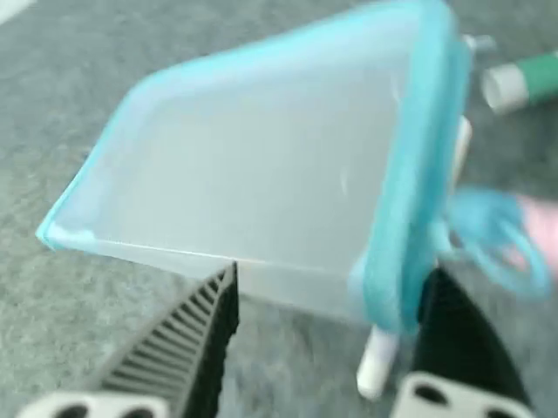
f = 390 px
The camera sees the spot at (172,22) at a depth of 30.0 centimetres.
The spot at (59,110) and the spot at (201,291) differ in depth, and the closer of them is the spot at (201,291).
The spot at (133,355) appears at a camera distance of 8.6 centimetres.
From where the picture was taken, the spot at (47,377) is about 22.4 centimetres away.
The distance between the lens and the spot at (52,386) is 22.1 centimetres.
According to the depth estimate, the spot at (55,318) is 23.7 centimetres from the camera.
